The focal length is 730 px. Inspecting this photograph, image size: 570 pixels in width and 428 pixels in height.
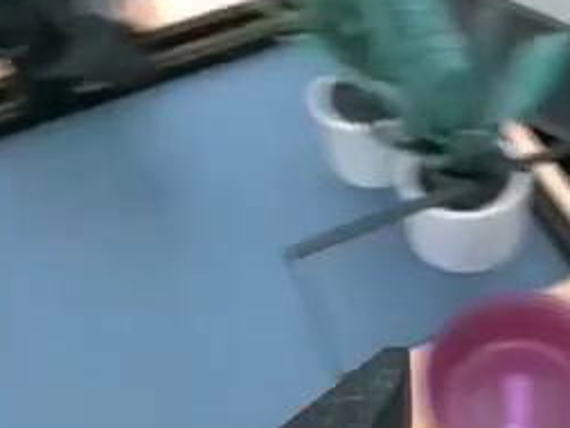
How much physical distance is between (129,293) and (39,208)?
0.530 ft

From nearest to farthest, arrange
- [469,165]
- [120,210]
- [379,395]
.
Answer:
[379,395]
[469,165]
[120,210]

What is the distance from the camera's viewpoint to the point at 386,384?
0.09 meters

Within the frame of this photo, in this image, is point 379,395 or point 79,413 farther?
point 79,413

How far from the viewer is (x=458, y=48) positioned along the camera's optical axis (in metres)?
0.50

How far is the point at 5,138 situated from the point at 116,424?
1.312ft

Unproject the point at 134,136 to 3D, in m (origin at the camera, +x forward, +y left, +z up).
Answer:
(0.824, 0.152, 0.080)

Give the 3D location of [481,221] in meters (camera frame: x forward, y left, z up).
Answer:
(0.550, -0.152, -0.006)

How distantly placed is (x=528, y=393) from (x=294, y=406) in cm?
18.0

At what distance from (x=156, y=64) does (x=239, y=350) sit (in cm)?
36.4

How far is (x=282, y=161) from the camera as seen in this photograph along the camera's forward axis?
0.75 m

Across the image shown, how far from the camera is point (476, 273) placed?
604mm

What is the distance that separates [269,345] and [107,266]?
182 millimetres

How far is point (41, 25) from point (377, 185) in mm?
307

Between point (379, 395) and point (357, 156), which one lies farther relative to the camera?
point (357, 156)

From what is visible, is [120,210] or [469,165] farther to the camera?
[120,210]

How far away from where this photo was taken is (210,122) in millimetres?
812

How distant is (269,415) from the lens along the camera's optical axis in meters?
0.55

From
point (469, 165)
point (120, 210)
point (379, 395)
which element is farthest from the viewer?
point (120, 210)

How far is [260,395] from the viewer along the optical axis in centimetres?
57.0

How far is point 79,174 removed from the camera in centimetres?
79.7

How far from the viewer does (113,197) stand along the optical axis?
762 millimetres

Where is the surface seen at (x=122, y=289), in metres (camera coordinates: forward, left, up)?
(0.675, 0.135, -0.067)
